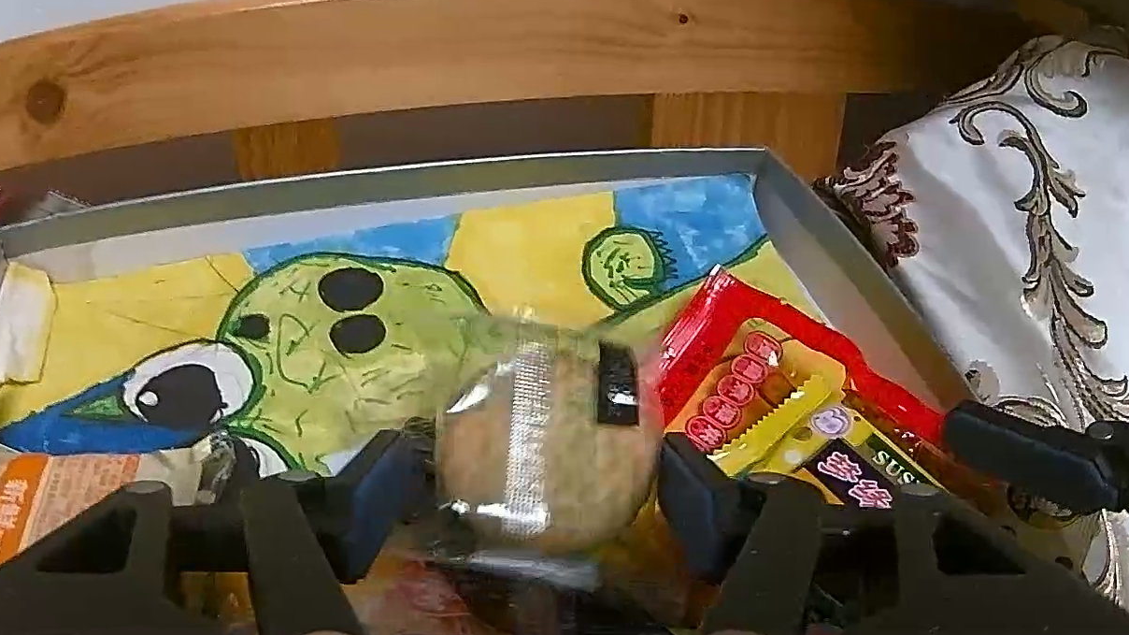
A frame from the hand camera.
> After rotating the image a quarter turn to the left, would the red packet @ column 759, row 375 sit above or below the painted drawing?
above
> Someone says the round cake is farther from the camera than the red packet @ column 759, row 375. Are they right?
no
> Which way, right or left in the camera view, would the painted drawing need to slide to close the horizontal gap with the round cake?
right
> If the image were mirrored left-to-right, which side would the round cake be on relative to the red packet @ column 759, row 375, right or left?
right
